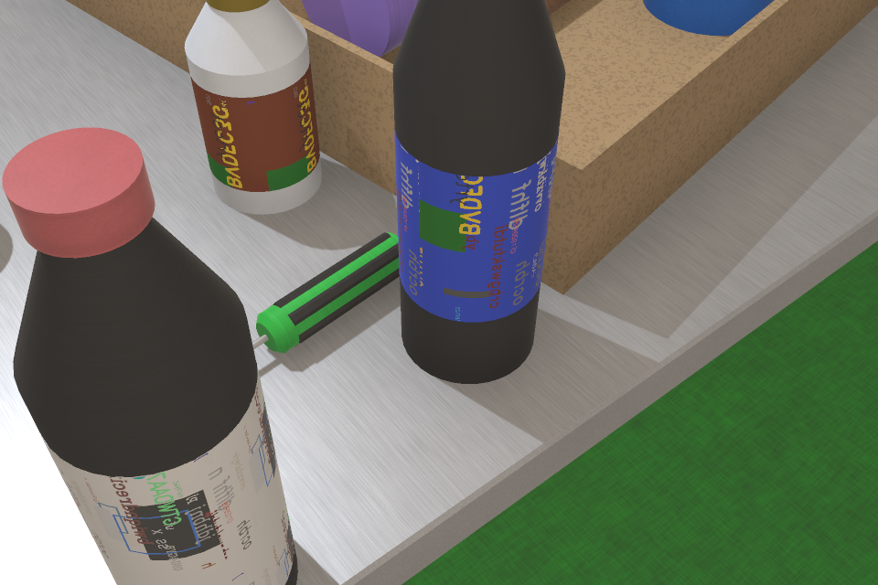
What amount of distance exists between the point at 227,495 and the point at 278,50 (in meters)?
0.231

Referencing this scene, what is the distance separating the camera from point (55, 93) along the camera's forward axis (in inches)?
21.94

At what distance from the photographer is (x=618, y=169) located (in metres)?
0.425

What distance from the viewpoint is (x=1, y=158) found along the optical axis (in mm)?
516

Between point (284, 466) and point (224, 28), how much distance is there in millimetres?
193

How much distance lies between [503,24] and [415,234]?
0.093m

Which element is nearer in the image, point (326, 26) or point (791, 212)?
point (791, 212)

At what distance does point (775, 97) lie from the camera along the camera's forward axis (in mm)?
555

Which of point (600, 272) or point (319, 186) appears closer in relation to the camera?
point (600, 272)

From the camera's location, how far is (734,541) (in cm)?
126.1

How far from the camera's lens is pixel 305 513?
0.368 metres

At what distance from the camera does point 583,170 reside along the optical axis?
39.5 centimetres

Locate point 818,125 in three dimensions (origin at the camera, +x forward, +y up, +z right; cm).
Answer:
(54.1, 9.4, 21.4)

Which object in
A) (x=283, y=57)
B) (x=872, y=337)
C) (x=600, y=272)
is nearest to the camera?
(x=283, y=57)

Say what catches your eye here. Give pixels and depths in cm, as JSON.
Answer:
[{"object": "screwdriver", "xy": [328, 294], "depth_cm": 42.0}]

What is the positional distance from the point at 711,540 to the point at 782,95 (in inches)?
33.23

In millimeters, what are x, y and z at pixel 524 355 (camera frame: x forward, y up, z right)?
(416, -27, 37)

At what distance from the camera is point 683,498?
4.282 feet
